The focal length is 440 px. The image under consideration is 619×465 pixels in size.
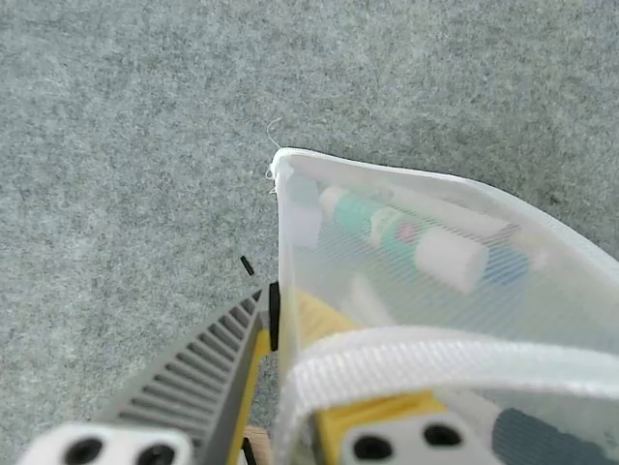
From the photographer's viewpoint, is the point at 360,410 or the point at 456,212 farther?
the point at 456,212

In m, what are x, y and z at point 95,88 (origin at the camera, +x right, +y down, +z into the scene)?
(-0.114, -0.077, 0.247)

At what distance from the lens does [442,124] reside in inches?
10.91

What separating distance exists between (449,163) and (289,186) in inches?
4.08

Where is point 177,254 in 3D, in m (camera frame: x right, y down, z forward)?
(-0.071, 0.015, 0.258)

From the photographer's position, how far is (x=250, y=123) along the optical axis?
26.0 centimetres

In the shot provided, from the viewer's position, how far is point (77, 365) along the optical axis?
252mm

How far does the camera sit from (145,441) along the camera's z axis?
7.0 cm

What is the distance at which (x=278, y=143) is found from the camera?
0.263 m

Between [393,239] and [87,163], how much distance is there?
17.5 cm

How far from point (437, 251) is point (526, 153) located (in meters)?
0.110

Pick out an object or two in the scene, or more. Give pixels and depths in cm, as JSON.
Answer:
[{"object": "stationery", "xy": [391, 231], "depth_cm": 23.8}]

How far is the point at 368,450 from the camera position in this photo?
72mm

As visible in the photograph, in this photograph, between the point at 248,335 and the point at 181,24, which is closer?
the point at 248,335

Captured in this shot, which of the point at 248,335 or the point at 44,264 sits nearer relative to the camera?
the point at 248,335

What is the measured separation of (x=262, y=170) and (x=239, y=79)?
0.054 metres

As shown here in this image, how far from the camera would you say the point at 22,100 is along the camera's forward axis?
24.1 cm

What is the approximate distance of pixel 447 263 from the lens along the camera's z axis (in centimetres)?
22.8
